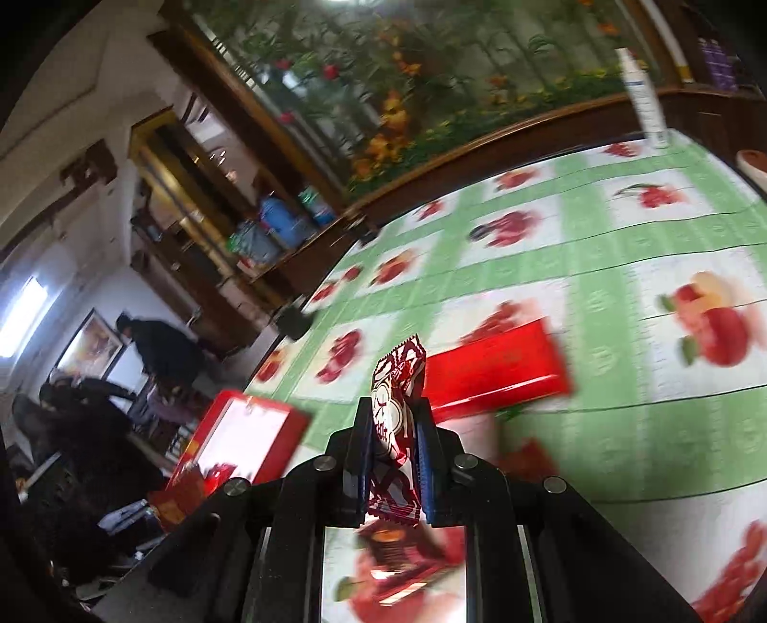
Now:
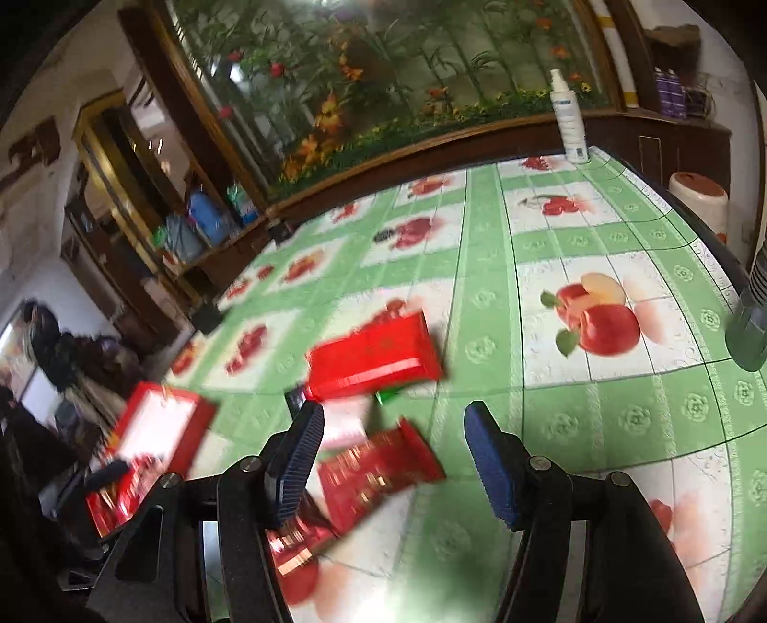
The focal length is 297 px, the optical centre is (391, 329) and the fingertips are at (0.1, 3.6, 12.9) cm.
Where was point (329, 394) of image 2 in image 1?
[448, 410]
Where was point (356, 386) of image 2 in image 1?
[478, 400]
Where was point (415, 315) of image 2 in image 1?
[536, 321]
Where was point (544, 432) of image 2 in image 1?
[667, 452]
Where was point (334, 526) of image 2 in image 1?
[448, 557]
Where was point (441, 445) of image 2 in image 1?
[573, 469]
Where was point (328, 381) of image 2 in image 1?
[447, 395]
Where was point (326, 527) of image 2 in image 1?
[438, 558]
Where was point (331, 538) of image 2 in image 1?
[443, 570]
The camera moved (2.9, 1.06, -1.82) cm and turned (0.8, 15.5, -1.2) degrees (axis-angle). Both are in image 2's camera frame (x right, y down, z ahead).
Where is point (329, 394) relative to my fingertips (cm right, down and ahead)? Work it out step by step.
Same point in image 1: (448, 410)
Lens distortion: too large to triangulate
Depth by eye ≈ 20.7 cm
Right of the camera ≈ -4.5 cm
Down from the camera ≈ 4.7 cm
Offset = (right, down, depth) − fingertips = (-4.5, 4.7, 20.7) − (0.1, 3.6, 12.9) = (-4.6, 1.1, 7.8) cm
Would the fingertips close on that exact spot? no
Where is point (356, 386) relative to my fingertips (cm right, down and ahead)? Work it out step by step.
Same point in image 1: (478, 400)
Lens distortion: too large to triangulate
Depth by eye ≈ 20.1 cm
Right of the camera = (x − centre x) × depth / focal length = (356 − 391) × 20.1 / 297 = -2.4 cm
Down from the camera = (y − centre y) × depth / focal length = (386 − 329) × 20.1 / 297 = 3.9 cm
Offset = (right, down, depth) − fingertips = (-2.4, 3.9, 20.1) − (0.1, 3.6, 12.9) = (-2.5, 0.3, 7.2) cm
Would the fingertips close on that exact spot? no
